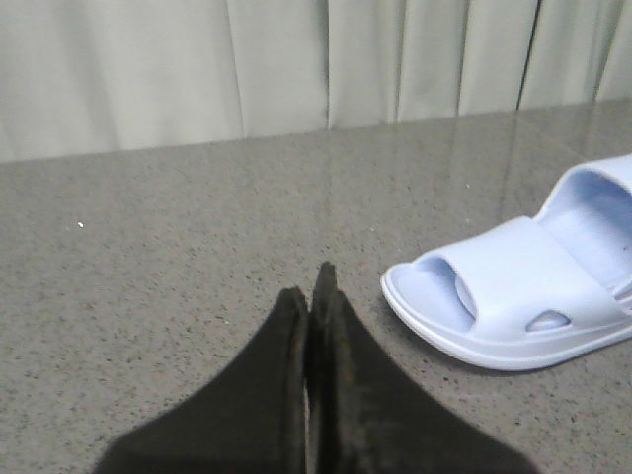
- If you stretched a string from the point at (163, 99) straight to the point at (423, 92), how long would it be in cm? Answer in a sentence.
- Between the point at (163, 99) and the point at (423, 92), the distance is 35.3 cm.
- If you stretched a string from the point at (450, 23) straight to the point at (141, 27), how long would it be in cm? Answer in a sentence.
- Between the point at (450, 23) and the point at (141, 27), the distance is 39.4 cm.
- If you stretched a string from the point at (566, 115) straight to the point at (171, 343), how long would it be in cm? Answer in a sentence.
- Between the point at (566, 115) and the point at (171, 343), the distance is 63.6 cm.
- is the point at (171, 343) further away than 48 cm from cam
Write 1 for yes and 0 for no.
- 0
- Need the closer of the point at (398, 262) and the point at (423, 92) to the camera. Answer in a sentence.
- Looking at the point at (398, 262) and the point at (423, 92), what sits nearer the lens is the point at (398, 262).
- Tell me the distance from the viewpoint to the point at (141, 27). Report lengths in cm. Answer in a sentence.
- From the viewpoint of this photo, the point at (141, 27) is 57.3 cm away.
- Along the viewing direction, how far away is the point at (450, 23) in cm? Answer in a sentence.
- The point at (450, 23) lies at roughly 65.2 cm from the camera.
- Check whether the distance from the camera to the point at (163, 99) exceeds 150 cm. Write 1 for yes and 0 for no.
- 0
